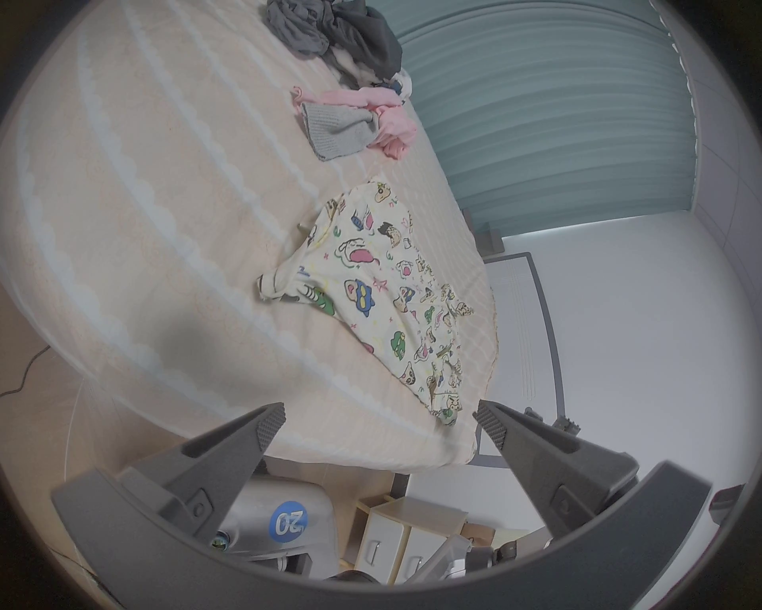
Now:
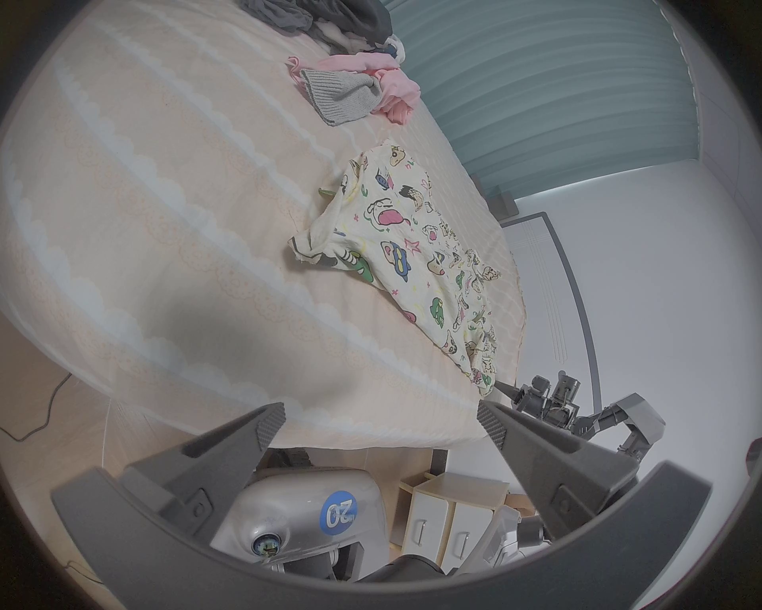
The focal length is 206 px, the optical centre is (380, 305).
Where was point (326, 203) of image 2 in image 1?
[301, 239]
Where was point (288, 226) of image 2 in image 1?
[263, 260]
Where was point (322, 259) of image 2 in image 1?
[284, 297]
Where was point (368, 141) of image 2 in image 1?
[357, 177]
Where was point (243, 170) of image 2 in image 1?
[230, 204]
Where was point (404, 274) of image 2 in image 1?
[365, 310]
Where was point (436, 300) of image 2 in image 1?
[398, 334]
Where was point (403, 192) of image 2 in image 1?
[381, 229]
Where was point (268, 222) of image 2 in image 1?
[246, 255]
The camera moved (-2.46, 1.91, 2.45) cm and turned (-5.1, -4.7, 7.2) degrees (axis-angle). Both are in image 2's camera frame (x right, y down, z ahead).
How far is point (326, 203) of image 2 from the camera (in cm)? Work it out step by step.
In image 1: (301, 239)
Lens distortion: too large to triangulate
Depth by eye ~ 18.5 cm
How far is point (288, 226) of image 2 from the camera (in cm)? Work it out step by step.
In image 1: (263, 260)
Lens distortion: too large to triangulate
Depth by eye ~ 15.0 cm
